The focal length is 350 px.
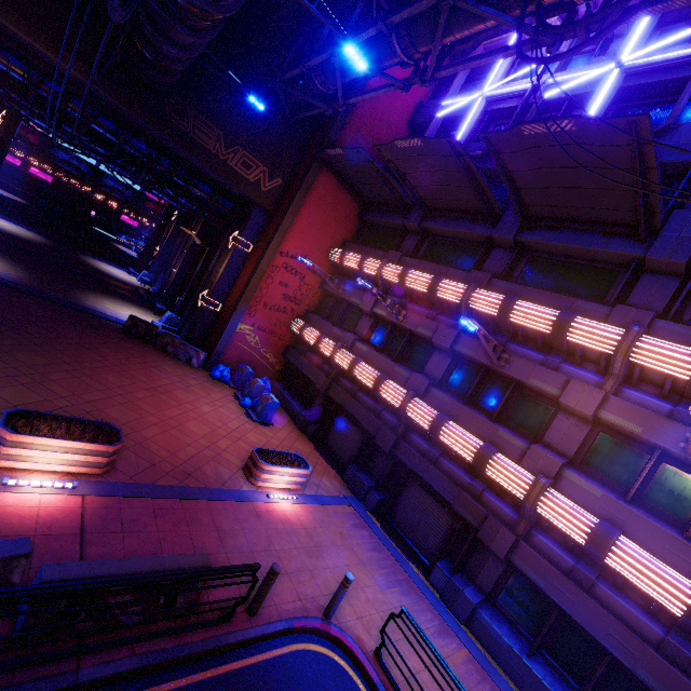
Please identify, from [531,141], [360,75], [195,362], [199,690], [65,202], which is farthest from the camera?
[65,202]

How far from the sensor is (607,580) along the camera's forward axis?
8.55 m

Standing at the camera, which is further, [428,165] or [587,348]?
[428,165]

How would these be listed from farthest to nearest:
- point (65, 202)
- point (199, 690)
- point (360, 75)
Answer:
point (65, 202), point (360, 75), point (199, 690)

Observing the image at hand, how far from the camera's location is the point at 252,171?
18125 mm

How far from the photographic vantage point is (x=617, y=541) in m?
7.94

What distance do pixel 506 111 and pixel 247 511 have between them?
62.6ft

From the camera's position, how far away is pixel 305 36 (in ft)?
50.6

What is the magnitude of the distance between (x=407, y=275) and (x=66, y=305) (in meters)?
16.4

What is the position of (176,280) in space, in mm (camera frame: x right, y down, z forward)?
(-12830, -4960, 26234)

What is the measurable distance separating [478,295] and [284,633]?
36.8 ft

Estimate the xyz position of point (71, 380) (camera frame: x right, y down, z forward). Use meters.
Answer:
(-8.82, 1.13, 11.13)

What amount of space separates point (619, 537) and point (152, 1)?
1682 cm

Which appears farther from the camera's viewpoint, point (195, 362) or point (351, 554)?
point (195, 362)

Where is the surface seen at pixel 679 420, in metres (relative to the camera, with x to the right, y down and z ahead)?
(8.15, 1.83, 8.43)

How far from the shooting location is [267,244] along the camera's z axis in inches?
719

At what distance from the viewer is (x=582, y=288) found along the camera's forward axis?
37.4ft

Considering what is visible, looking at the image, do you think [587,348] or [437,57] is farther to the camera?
[437,57]

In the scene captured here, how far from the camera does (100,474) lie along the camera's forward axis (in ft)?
26.7

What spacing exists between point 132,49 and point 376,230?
41.8 ft

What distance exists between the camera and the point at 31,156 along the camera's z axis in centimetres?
4825

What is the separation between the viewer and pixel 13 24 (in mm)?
12039

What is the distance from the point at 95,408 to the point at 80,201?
5919 cm
